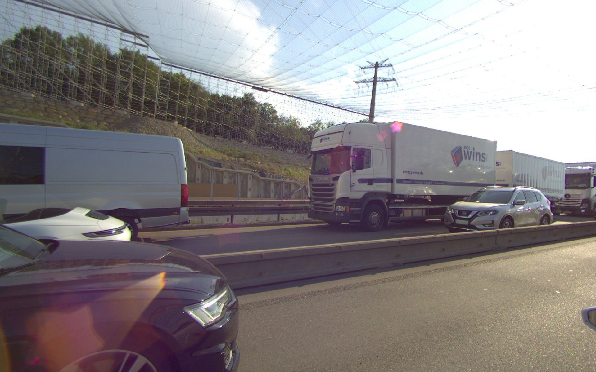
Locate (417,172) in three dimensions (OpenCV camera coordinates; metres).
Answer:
(4.68, -0.61, 12.19)

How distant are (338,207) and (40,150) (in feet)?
26.7

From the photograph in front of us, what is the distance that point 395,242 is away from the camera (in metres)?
6.11

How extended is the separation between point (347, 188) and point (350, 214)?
0.91 metres

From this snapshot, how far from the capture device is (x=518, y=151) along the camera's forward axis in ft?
55.3

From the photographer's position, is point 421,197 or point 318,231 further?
point 421,197

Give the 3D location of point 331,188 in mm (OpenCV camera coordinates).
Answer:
(1089, -3, 10690)

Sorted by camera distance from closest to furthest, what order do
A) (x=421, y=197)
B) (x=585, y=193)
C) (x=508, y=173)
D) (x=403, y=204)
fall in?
1. (x=403, y=204)
2. (x=421, y=197)
3. (x=508, y=173)
4. (x=585, y=193)

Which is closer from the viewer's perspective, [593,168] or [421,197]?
[421,197]

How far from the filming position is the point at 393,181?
11448mm

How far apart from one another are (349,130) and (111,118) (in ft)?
214

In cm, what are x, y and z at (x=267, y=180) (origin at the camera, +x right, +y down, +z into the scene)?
(-674, -156, 6233)

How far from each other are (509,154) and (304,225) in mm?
12569

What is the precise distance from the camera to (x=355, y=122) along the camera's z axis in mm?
10691

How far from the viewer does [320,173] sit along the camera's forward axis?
11.1 meters

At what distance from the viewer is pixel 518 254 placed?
284 inches

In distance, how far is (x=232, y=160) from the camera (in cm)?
6592

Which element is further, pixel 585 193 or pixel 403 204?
pixel 585 193

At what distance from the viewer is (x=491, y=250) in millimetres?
7635

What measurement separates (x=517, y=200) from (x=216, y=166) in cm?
5098

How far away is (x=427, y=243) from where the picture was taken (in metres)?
6.78

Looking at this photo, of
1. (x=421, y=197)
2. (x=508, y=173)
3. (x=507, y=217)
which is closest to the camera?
(x=507, y=217)

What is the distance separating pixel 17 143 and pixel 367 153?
9.35 metres
